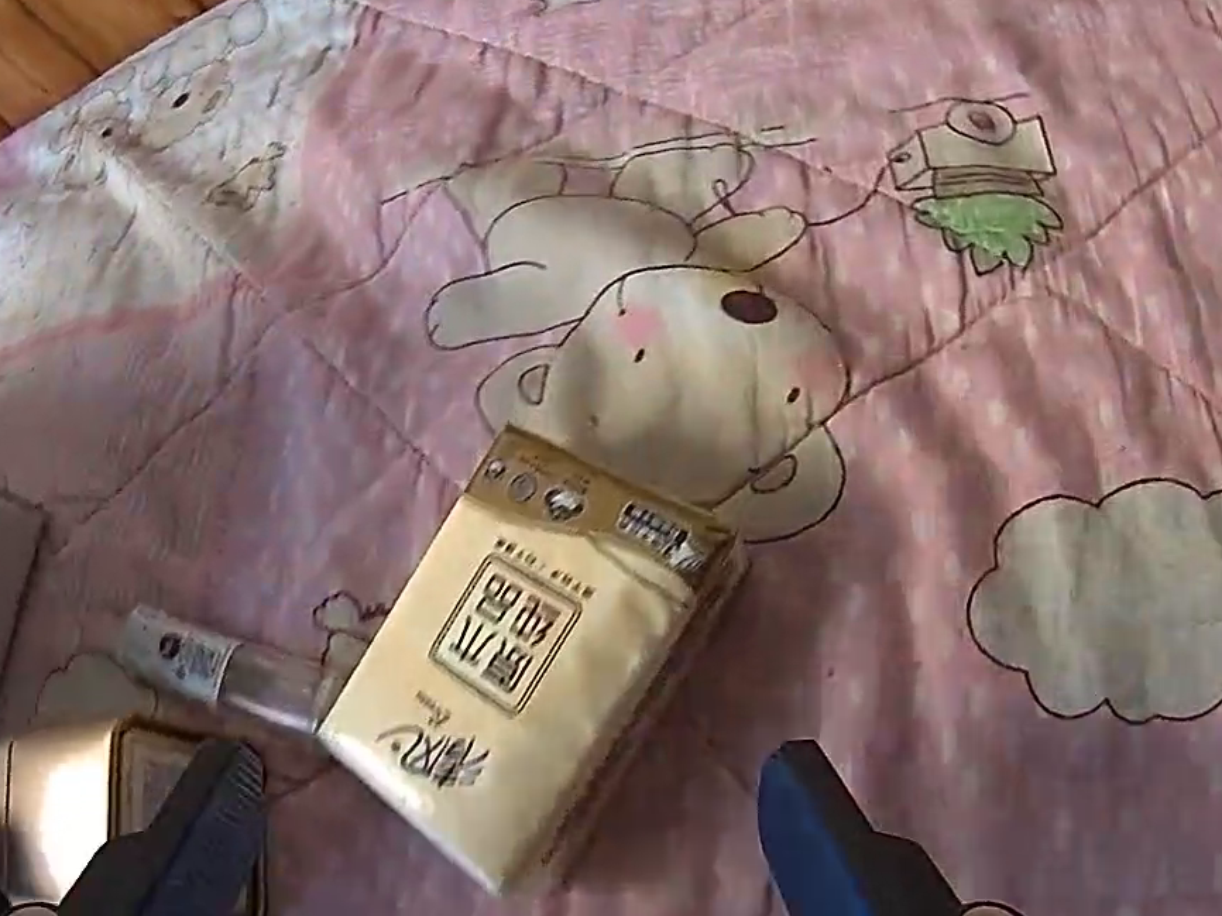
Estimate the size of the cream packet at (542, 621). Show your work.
True size: about 7.1 cm
Endpoints: (410, 820), (632, 486)
Apparent size = sqrt((632 - 410)^2 + (820 - 486)^2) = 401 px
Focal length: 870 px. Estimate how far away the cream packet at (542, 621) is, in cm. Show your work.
Depth = focal length * true size / apparent size = 870 * 7.1 / 401 = 15.4 cm
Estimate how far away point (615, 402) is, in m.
0.187
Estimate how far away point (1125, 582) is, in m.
0.125
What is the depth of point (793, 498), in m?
0.161
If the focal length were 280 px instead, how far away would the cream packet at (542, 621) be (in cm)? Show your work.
Depth = focal length * true size / apparent size = 280 * 7.1 / 401 = 5.0 cm
